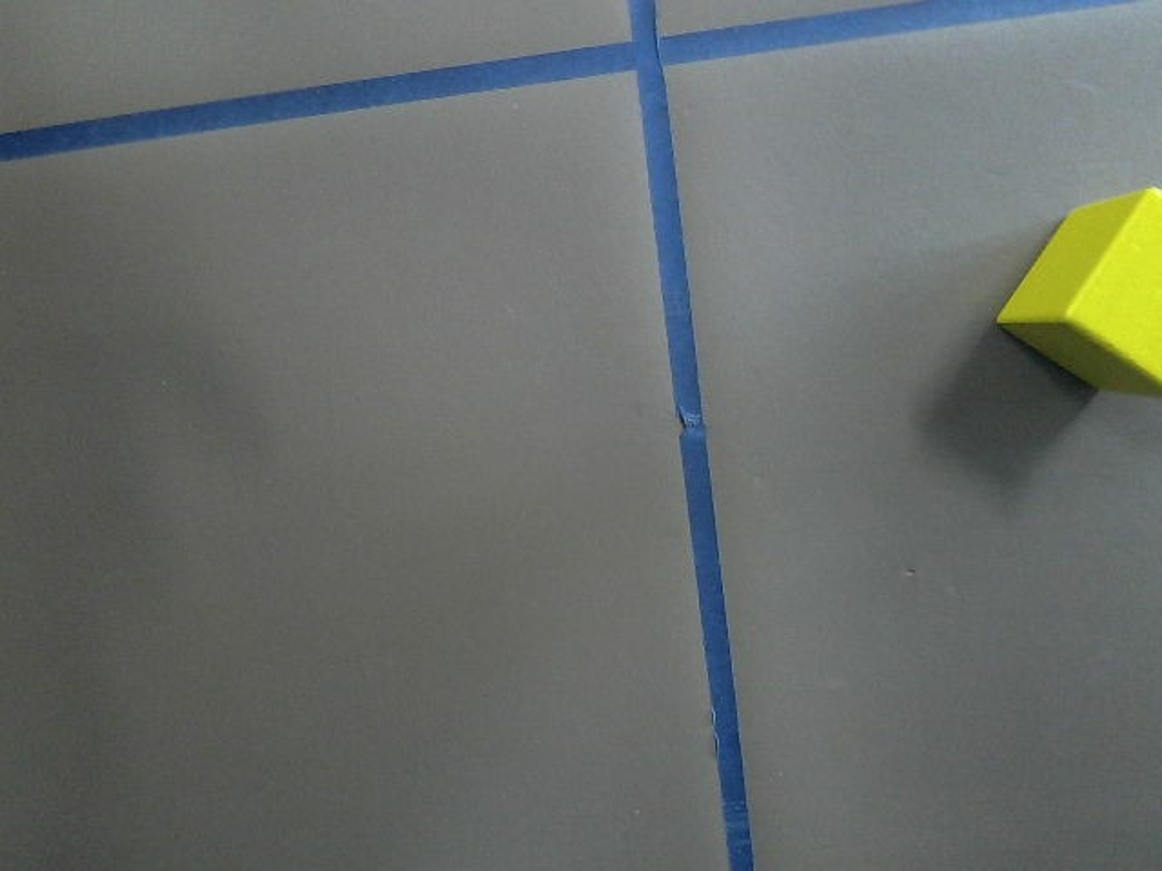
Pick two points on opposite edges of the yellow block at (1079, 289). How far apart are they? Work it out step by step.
True span ≈ 6.0 cm
Edge pixels: (1079, 207), (1079, 378)
Span in the image = 378 − 207 = 171 px
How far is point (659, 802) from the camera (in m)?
0.34
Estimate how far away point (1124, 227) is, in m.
0.27
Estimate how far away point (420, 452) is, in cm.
32.1
